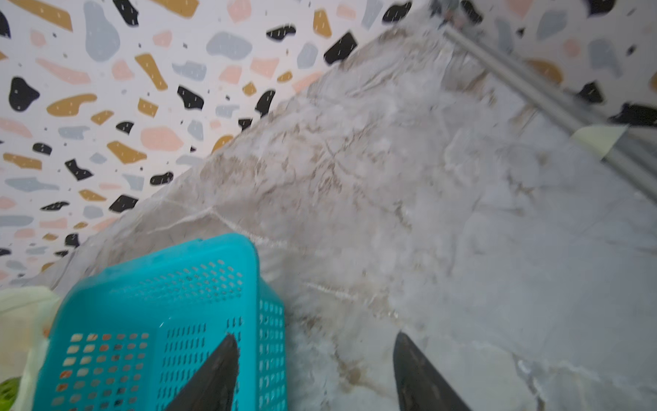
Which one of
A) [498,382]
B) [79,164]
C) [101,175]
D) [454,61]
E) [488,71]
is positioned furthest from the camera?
[101,175]

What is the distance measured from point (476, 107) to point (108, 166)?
22.29 inches

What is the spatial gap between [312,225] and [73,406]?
29.7 centimetres

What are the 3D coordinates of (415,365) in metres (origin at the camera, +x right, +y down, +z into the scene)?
(0.026, 0.045, 0.076)

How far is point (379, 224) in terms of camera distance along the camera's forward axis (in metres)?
0.274

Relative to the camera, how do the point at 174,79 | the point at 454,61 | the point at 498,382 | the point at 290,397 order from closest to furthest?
1. the point at 498,382
2. the point at 290,397
3. the point at 454,61
4. the point at 174,79

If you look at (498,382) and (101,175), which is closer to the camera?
(498,382)

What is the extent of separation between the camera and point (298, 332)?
0.853ft

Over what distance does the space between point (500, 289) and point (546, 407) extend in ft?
0.245

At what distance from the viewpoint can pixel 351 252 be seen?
0.273 meters

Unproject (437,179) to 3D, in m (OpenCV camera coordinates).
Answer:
(0.115, -0.026, 0.270)

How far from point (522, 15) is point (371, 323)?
37.8 centimetres

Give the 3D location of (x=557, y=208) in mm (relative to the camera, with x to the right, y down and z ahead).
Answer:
(195, 2, 222)

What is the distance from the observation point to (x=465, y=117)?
284mm

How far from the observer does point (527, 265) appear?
0.704 ft

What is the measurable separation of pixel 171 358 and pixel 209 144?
0.322m

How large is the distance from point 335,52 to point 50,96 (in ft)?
1.334

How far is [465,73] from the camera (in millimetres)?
305

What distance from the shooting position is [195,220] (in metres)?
0.386

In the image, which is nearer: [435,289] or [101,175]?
[435,289]

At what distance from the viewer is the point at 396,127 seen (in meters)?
0.313

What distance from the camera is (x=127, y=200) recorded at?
18.76 inches

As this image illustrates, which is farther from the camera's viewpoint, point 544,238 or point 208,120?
point 208,120
